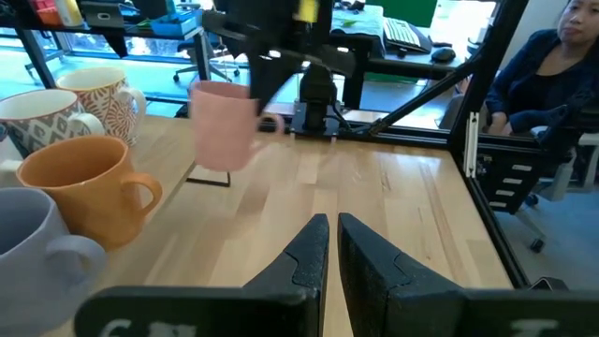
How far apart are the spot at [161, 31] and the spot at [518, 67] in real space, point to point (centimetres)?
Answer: It's about 197.4 cm.
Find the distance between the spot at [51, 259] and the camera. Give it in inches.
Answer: I'd say 8.8 in.
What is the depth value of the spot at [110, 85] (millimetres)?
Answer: About 404 mm from the camera.
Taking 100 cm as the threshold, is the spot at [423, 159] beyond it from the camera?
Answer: no
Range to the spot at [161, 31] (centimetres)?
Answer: The spot at [161, 31] sits about 189.1 cm away.
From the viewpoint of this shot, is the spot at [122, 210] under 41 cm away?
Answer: yes
